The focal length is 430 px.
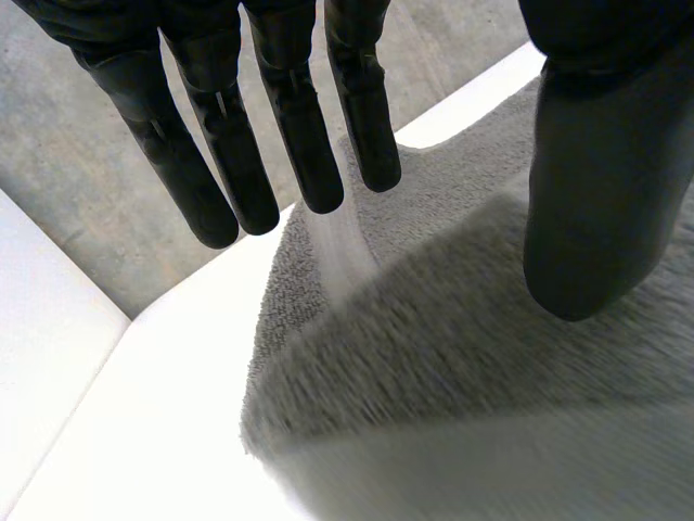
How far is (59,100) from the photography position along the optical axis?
534 mm

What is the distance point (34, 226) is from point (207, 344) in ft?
1.225

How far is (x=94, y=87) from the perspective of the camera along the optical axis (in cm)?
53.7

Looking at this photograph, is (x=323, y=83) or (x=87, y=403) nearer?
(x=87, y=403)

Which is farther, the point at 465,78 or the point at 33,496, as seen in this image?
the point at 465,78

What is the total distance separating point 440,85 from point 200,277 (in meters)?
0.443

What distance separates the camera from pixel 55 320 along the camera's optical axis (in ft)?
1.580

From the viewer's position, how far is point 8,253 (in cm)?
48.3

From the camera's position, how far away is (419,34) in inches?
23.53

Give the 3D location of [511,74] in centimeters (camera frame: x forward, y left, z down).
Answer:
(51.4, -19.8, -23.1)

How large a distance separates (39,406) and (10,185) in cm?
32.0

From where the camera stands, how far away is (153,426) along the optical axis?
0.291 metres

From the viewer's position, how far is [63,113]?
53.8 centimetres

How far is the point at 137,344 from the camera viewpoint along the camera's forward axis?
1.601 ft

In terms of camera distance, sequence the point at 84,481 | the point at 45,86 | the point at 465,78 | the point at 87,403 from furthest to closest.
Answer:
the point at 465,78 > the point at 45,86 > the point at 87,403 > the point at 84,481

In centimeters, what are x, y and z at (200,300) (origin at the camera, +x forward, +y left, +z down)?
(48.3, 16.8, 4.1)

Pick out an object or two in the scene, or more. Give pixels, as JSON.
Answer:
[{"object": "towel", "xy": [454, 358]}]

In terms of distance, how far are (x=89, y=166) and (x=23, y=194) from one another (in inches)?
3.63
